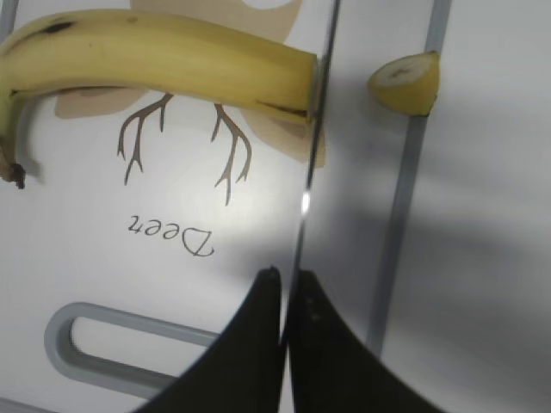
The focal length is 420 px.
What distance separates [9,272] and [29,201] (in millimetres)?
40

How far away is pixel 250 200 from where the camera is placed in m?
0.214

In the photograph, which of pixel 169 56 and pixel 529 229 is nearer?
pixel 169 56

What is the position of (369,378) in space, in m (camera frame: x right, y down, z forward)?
(0.015, 0.031, 0.070)

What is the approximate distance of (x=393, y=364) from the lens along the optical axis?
21.3 cm

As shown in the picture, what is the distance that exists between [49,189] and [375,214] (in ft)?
0.558

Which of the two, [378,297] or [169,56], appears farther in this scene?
[378,297]

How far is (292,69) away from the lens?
0.176 meters

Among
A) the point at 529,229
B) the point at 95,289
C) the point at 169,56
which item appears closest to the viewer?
the point at 169,56

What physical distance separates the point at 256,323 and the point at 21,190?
19.3cm

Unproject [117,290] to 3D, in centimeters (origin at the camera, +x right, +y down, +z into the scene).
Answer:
(-8.4, 5.1, 22.4)

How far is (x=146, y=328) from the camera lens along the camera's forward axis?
223mm

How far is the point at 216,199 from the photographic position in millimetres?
216

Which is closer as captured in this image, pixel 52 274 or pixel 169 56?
pixel 169 56

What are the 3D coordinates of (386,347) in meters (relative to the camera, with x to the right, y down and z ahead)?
(0.055, 0.077, 0.213)

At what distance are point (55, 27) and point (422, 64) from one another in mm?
160

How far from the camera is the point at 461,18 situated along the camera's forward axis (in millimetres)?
202

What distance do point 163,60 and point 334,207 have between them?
0.342 ft

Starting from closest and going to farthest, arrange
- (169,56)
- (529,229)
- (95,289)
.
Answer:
(169,56) → (529,229) → (95,289)

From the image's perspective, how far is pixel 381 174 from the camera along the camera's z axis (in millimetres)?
208

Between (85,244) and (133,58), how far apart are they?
0.103 metres

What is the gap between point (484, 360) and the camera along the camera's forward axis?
0.208 metres

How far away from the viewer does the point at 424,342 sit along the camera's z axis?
21.0 centimetres
